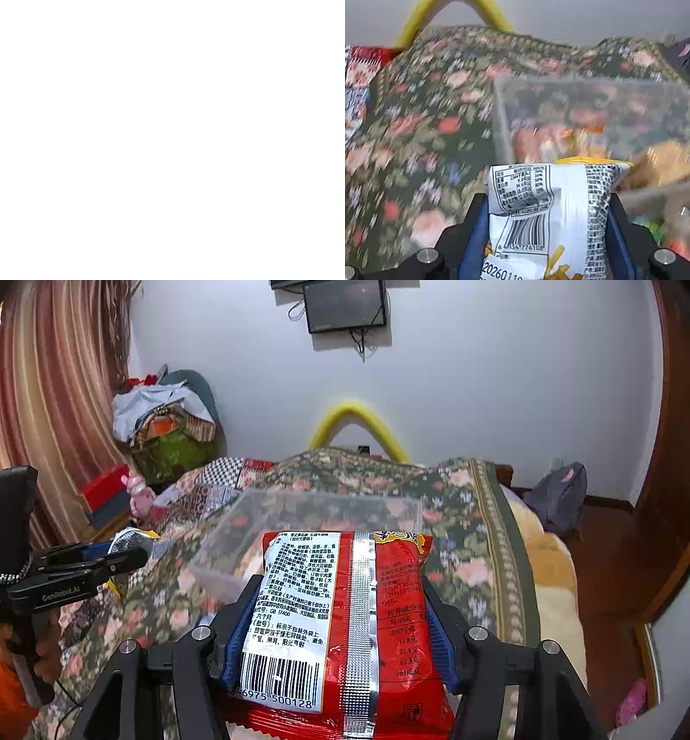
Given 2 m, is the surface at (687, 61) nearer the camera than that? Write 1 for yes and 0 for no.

1

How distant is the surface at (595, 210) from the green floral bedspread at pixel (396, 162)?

0.272 m

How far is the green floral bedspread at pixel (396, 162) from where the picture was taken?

0.314 m

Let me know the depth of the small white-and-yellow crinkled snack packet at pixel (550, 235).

0.098 m

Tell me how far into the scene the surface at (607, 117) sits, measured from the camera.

0.370 m

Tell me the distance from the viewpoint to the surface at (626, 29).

1.487 m

